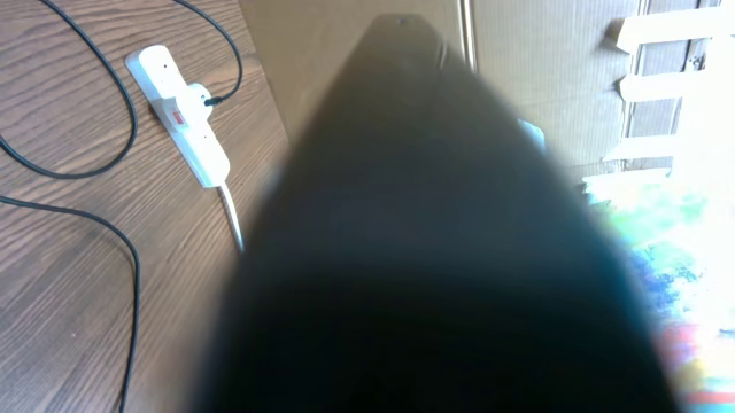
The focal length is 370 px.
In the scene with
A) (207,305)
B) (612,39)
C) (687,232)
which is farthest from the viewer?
(687,232)

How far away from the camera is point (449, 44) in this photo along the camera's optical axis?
740 millimetres

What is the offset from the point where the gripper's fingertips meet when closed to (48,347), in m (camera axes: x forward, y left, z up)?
(0.245, 0.294, -0.095)

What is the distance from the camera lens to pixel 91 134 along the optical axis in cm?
40.5

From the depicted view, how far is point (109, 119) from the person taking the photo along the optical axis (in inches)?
16.89

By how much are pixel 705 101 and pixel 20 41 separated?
3.553 feet

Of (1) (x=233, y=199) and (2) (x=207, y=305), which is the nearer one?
(2) (x=207, y=305)

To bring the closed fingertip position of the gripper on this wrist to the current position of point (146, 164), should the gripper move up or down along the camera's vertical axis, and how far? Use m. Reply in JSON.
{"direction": "up", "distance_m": 0.088}

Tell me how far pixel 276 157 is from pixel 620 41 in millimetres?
721

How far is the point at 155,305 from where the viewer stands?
462 millimetres

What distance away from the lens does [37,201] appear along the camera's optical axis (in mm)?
345

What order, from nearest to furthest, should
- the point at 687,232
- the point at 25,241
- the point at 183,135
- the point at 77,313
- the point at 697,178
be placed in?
the point at 25,241
the point at 77,313
the point at 183,135
the point at 697,178
the point at 687,232

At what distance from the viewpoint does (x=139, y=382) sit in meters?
0.427

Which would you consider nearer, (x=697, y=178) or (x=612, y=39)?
(x=612, y=39)

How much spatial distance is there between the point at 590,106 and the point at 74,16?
2.857 feet

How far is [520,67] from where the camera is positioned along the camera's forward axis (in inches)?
29.50

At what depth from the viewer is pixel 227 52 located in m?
0.685

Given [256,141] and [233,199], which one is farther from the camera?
[256,141]

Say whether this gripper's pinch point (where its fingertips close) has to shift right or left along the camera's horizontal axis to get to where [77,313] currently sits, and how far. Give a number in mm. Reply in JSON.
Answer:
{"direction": "left", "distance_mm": 289}

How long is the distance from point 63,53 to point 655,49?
92.9 cm

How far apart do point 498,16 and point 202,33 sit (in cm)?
53.5

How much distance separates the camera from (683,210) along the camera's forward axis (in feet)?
2.930

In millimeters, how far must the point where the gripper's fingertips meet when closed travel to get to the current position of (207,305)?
530

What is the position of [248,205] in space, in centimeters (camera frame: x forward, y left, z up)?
(69.3, 22.3, 0.3)

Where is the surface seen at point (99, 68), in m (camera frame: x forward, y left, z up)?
(0.424, 0.309, 0.160)

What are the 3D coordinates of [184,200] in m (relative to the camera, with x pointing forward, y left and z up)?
(0.532, 0.264, 0.010)

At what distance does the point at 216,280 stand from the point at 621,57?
33.24 inches
